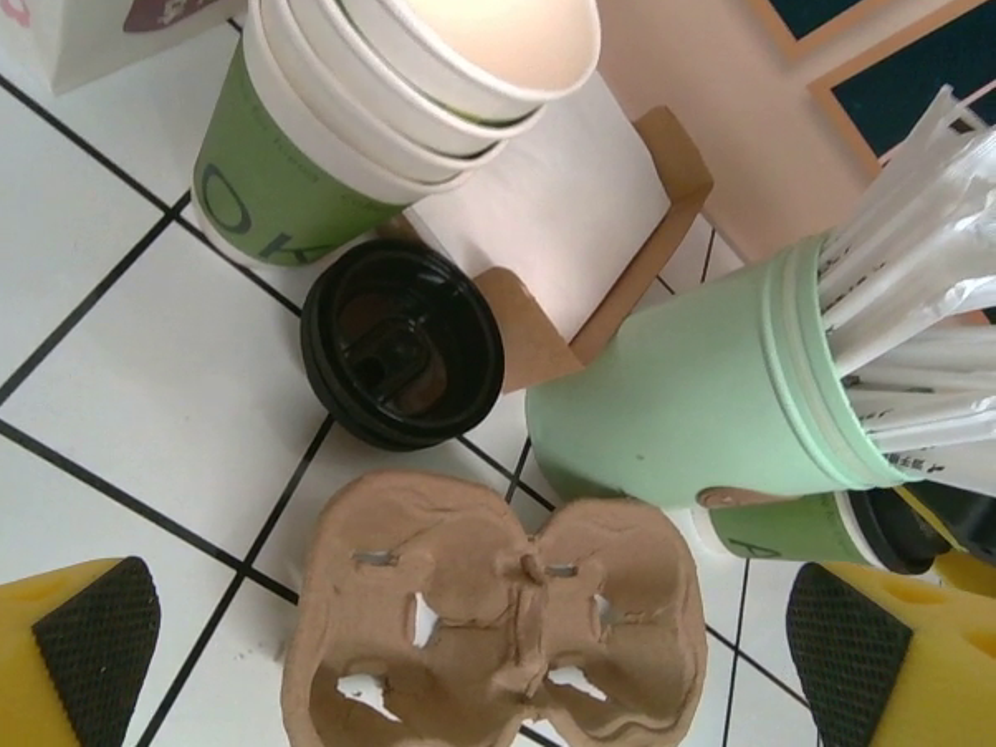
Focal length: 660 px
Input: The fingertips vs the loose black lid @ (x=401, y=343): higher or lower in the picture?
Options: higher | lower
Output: lower
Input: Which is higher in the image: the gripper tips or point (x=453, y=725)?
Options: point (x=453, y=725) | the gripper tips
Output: the gripper tips
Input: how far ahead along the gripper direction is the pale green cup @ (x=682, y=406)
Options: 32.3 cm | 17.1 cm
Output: 17.1 cm
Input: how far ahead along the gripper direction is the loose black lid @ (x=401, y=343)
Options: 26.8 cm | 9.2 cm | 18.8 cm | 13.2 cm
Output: 18.8 cm
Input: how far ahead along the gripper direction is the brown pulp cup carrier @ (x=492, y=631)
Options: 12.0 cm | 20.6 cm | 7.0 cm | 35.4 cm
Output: 12.0 cm
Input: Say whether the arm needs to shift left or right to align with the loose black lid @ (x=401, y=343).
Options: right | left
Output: left
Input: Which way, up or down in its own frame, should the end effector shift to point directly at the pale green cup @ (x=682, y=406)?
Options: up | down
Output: down
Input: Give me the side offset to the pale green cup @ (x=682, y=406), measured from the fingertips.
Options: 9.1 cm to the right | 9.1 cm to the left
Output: 9.1 cm to the right
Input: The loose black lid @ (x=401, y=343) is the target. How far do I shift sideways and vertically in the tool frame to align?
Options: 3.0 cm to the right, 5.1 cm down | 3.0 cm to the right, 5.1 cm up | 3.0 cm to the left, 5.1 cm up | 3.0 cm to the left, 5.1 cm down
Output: 3.0 cm to the left, 5.1 cm down
